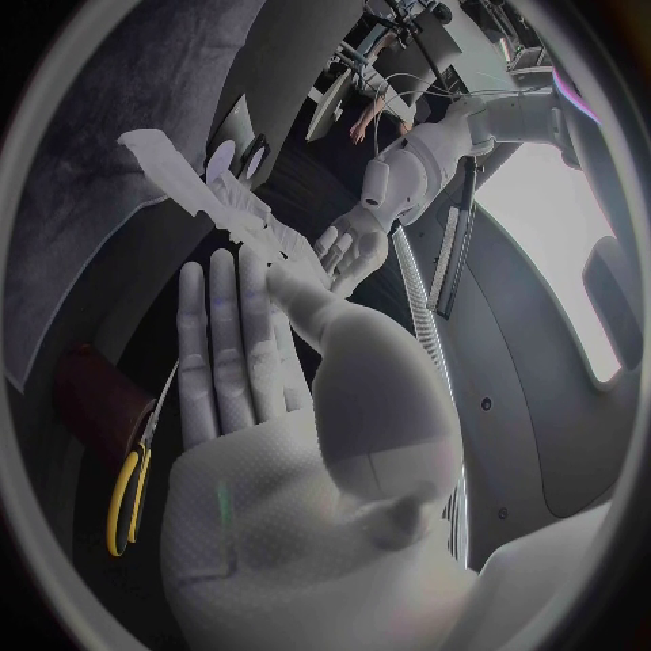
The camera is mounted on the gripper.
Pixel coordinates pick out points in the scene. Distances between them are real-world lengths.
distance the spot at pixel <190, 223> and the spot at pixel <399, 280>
83.0 in.
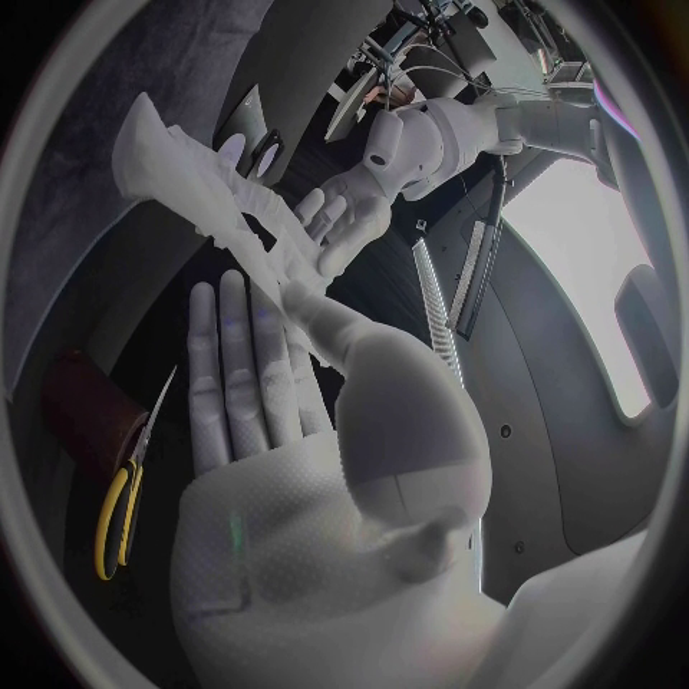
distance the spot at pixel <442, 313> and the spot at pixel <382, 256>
30.2 in.
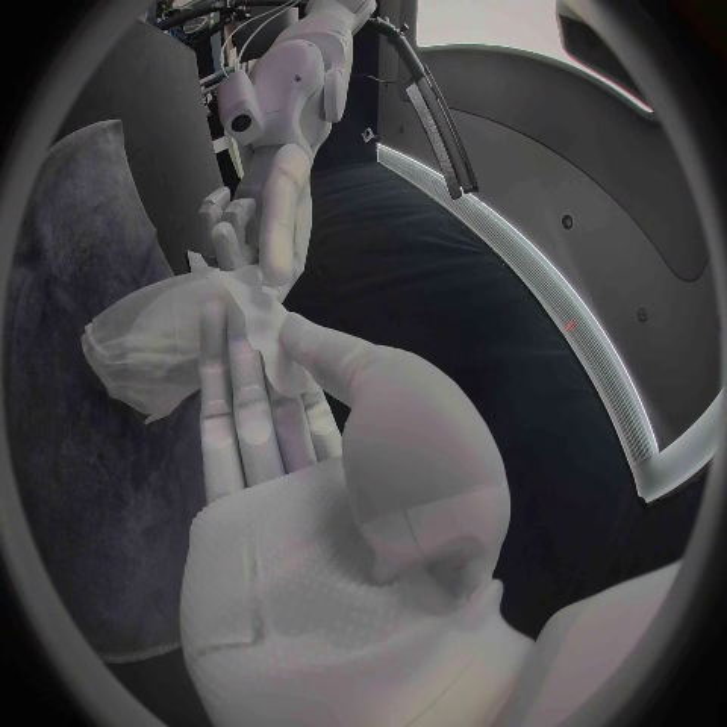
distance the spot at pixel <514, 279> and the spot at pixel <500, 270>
4.6 in.
